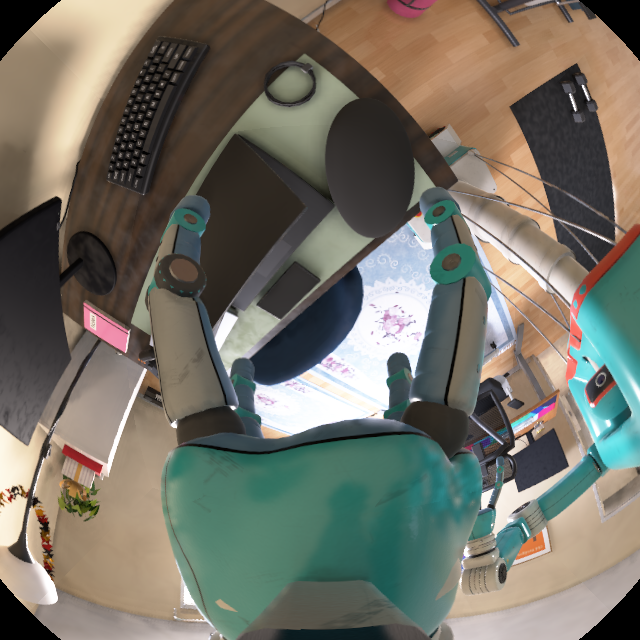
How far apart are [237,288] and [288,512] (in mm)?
332

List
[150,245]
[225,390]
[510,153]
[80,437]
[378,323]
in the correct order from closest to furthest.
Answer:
[225,390], [150,245], [80,437], [510,153], [378,323]

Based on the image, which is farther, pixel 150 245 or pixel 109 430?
pixel 109 430

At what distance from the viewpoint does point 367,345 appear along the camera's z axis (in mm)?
1767

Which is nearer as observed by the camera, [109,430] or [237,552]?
[237,552]

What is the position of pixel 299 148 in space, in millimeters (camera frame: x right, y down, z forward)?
(-35, -289, 348)

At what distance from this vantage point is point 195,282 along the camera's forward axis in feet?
0.198

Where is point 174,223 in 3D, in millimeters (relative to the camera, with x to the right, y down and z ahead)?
(-49, -33, 69)

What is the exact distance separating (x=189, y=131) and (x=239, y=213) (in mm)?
218

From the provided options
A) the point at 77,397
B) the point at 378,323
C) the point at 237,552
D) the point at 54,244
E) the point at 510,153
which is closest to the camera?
the point at 237,552

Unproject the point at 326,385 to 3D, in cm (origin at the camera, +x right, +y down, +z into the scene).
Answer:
(5.6, 56.8, 209.9)

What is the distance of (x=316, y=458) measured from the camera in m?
0.030

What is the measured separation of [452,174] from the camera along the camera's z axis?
0.370m

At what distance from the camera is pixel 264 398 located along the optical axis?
7.289 feet

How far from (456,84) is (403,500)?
4.726ft

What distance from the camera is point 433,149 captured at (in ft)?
1.123

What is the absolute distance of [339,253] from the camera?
48.6 cm

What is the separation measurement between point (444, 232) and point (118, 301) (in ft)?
2.526

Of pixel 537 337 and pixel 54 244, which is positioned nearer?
pixel 54 244

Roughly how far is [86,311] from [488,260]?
2.005 meters

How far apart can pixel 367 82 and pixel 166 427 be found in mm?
3184

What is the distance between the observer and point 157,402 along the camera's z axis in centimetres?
225.0

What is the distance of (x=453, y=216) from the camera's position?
69 millimetres
